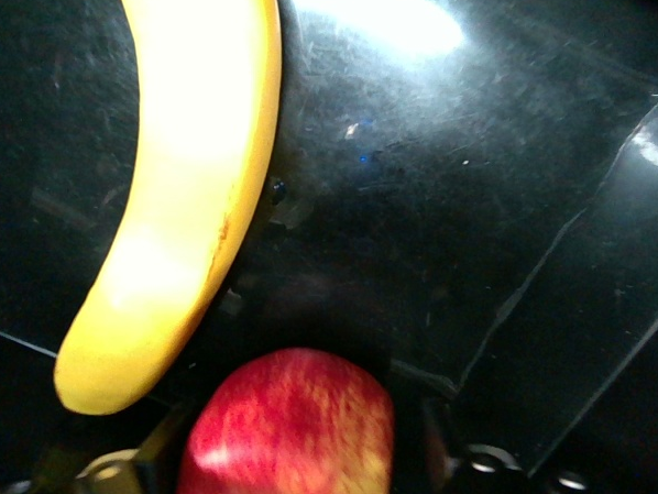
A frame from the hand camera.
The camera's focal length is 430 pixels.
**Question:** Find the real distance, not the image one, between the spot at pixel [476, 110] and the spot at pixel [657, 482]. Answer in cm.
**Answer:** It comes to 14.3 cm.

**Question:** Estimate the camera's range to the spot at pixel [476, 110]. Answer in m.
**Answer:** Its depth is about 0.135 m.

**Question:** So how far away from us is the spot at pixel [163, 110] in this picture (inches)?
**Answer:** 4.4 in or so.

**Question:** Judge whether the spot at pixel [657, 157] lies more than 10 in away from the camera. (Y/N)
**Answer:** N

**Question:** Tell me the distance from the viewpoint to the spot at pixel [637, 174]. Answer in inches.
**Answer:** That's 5.3 in.

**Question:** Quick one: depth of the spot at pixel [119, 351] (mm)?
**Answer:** Its depth is about 136 mm.

